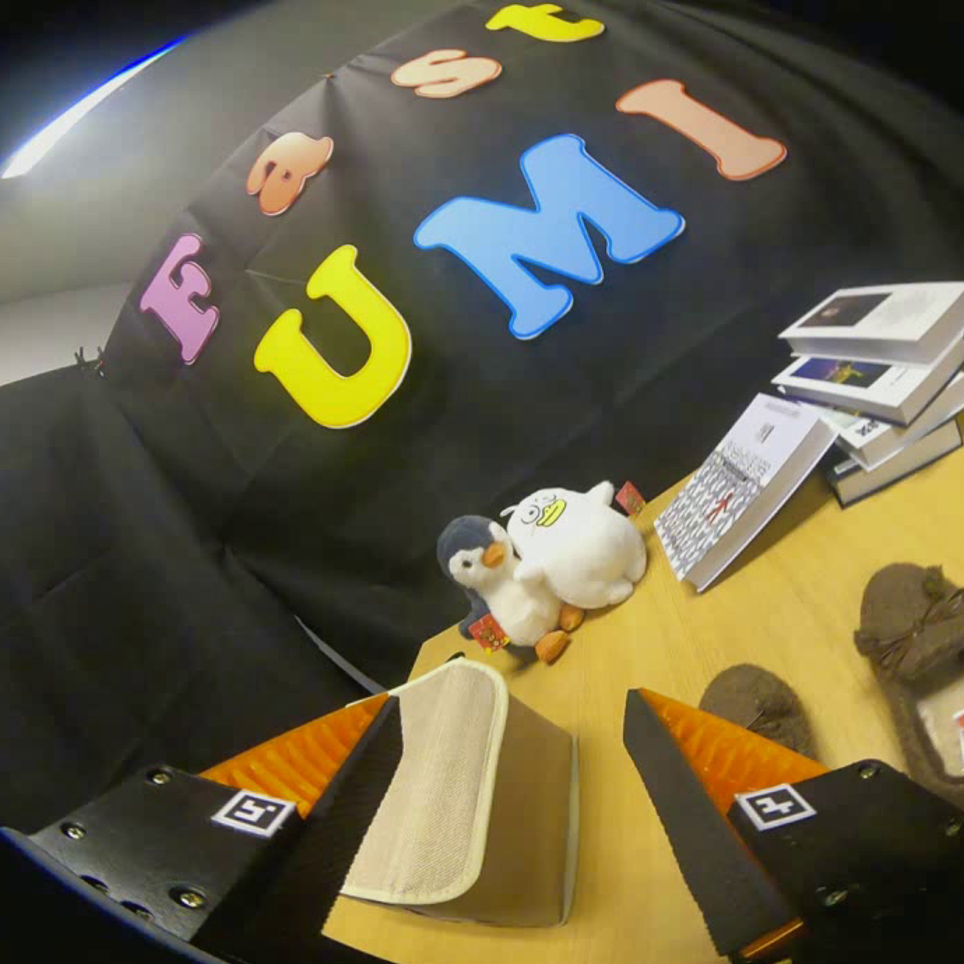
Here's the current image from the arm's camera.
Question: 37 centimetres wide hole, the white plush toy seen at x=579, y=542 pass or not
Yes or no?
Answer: Yes

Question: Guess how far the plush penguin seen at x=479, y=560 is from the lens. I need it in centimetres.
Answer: 57.8 centimetres

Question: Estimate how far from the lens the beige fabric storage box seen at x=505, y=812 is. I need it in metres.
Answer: 0.273 metres

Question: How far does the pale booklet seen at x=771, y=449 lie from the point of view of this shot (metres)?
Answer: 0.454 metres

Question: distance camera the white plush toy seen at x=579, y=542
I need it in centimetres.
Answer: 56.9 centimetres

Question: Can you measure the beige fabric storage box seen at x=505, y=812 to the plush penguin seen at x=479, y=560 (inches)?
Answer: 14.2 inches

